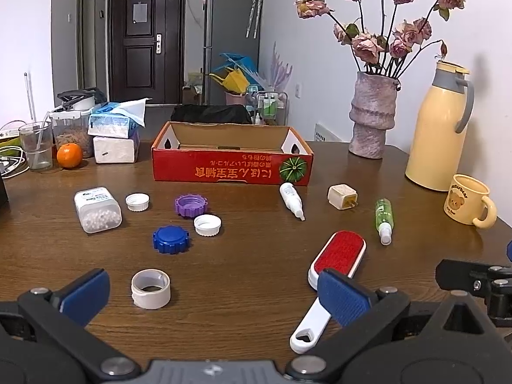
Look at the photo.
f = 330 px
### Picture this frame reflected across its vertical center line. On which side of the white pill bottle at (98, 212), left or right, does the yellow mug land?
left

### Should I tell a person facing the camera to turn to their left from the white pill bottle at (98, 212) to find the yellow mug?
yes

